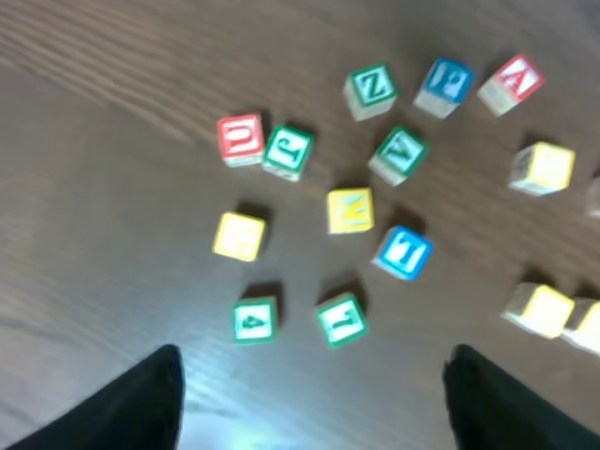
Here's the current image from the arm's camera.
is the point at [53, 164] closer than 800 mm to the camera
Yes
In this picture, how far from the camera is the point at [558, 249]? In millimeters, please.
326 mm
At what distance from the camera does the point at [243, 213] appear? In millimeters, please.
329 mm
